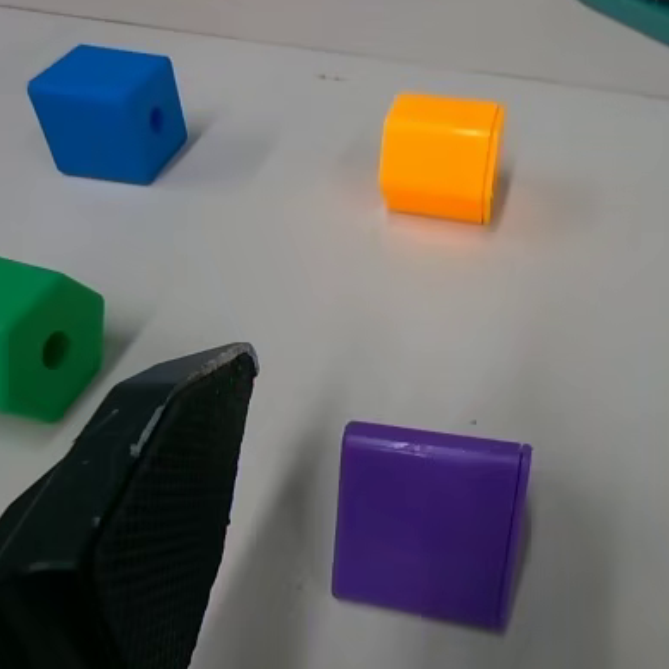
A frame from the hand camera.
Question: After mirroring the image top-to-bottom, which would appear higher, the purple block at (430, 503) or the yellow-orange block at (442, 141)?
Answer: The purple block

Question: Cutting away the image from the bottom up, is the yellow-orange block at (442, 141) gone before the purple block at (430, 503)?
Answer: No

